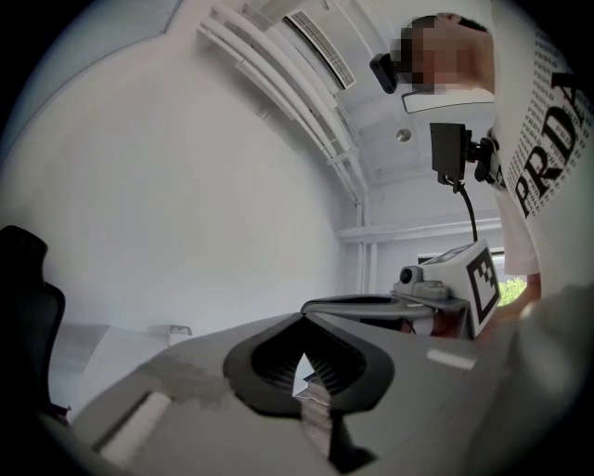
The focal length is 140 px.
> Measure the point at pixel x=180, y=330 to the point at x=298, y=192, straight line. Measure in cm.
157
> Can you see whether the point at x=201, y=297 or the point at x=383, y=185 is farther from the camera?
point at x=383, y=185
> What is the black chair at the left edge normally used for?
Sitting on
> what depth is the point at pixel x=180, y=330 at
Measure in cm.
59
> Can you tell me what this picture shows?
A tilted fisheye view from a grey gripper shows a white-walled room with pipes along the ceiling, a black chair on the left, and a person in a white printed shirt on the right beside a white cube with a black and white square marker.
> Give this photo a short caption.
Fisheye gripper view of a white room
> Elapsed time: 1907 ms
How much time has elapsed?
1907 ms
